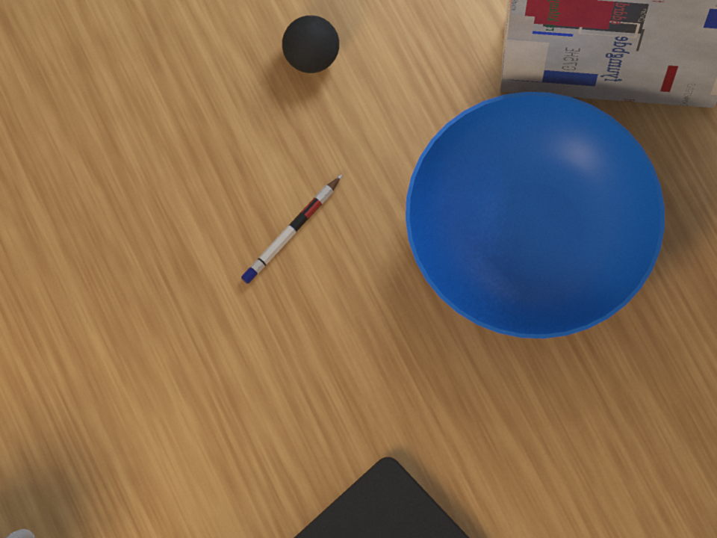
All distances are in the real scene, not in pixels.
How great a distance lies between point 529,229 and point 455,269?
6.4 cm

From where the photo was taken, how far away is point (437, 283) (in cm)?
154.8

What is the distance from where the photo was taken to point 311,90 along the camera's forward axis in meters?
1.63

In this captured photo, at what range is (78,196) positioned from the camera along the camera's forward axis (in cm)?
161.2

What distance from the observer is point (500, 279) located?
1.58 m

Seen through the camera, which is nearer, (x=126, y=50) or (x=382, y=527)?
(x=382, y=527)

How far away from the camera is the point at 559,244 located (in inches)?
62.67

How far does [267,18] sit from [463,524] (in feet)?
1.35

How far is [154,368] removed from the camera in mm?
1574

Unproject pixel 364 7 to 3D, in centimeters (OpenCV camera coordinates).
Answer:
(0.4, -19.7, 165.1)

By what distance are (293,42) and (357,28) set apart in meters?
0.07

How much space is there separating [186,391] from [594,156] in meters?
0.34

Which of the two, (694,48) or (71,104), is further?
(71,104)

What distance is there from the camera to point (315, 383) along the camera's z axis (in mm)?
1570

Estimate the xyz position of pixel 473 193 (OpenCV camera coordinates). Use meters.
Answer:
(0.084, -0.056, 1.602)

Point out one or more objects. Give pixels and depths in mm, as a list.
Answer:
- ball [311,44]: 1599 mm

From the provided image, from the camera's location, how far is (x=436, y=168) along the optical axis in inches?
62.28
